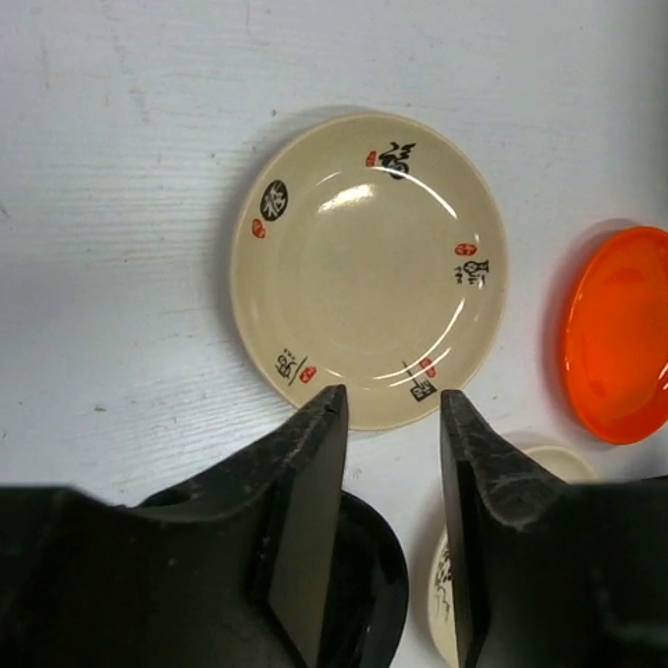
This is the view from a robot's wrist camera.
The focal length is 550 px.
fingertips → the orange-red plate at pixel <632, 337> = 11.5 inches
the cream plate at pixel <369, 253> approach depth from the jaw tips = 4.9 inches
